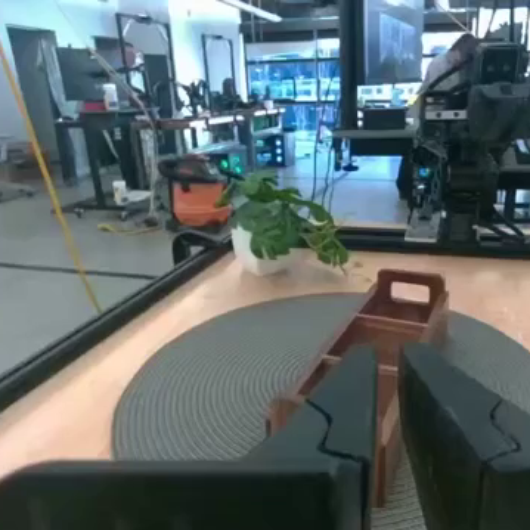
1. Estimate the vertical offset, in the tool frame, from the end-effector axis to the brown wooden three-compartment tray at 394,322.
Down 135 millimetres.
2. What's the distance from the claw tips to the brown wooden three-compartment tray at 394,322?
323 millimetres.
